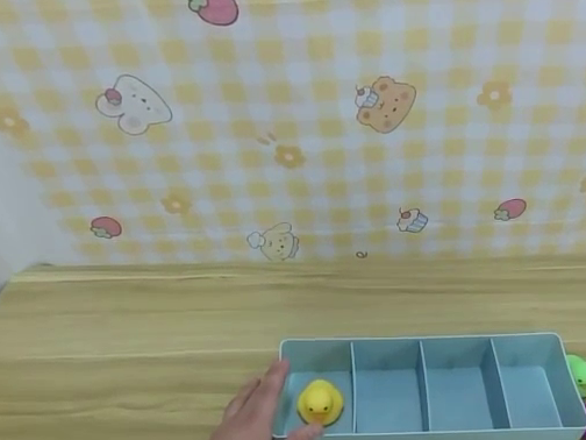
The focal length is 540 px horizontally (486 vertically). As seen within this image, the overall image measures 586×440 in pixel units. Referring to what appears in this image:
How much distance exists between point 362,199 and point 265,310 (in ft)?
0.646

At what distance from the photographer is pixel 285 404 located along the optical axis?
0.557 metres

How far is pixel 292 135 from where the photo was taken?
0.604 meters

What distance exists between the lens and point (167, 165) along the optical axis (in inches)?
25.62

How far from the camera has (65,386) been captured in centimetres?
61.8

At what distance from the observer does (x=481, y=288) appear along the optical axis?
67.6 cm

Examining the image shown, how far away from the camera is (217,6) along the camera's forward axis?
0.518m

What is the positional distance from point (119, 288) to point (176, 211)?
14.5cm

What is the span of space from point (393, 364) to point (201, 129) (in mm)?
348

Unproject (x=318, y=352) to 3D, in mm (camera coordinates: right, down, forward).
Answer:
(27, 161, 583)

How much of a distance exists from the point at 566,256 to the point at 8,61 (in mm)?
680

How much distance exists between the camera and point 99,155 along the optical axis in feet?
2.133

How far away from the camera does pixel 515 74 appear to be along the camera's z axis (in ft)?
1.773

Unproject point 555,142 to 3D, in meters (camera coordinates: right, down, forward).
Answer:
(0.294, -0.098, 0.582)

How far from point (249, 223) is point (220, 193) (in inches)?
2.33

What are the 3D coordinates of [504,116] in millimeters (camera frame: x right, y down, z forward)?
(229, -125, 572)

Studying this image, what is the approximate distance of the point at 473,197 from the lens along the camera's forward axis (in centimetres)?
64.7

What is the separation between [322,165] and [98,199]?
0.274 m
